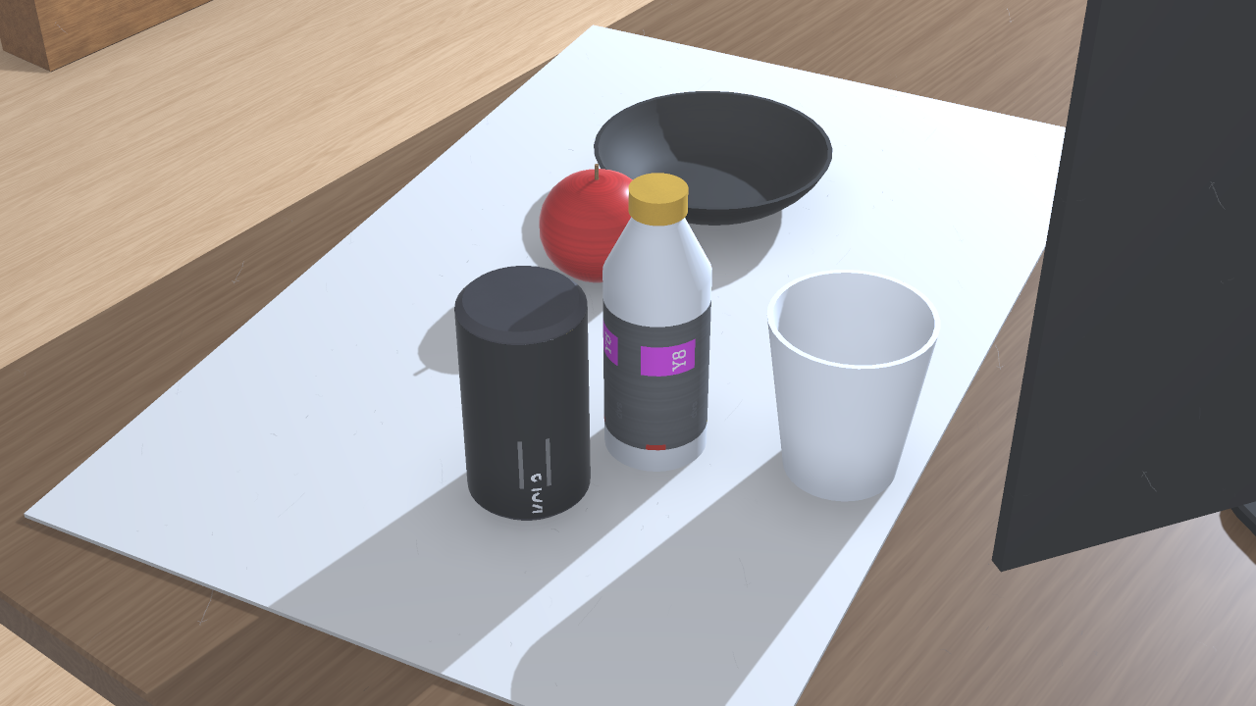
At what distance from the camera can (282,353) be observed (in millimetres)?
1014

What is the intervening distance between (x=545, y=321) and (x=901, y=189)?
0.417 m

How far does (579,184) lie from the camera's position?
1042 mm

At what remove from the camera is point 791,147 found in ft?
3.855

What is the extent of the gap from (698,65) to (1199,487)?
2.137ft

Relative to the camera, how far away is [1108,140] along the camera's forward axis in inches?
24.63

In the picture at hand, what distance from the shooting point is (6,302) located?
88.79 inches

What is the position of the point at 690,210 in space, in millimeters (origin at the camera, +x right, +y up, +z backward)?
(39, 90, -1080)

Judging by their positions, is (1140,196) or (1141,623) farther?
(1141,623)

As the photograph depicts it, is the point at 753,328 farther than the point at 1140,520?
Yes

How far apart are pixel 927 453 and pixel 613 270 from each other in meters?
0.210

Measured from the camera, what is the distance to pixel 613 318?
87.9 cm

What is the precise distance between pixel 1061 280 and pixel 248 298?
573mm

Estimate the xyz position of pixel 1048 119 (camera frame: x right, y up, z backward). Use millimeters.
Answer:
(309, 172, -1251)

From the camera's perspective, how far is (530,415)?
0.848 m

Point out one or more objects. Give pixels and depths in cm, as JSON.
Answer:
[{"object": "bottle", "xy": [656, 331], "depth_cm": 87.1}, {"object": "cup", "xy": [843, 403], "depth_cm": 85.5}]

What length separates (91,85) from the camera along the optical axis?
2.750 meters

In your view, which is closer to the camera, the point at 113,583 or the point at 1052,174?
the point at 113,583
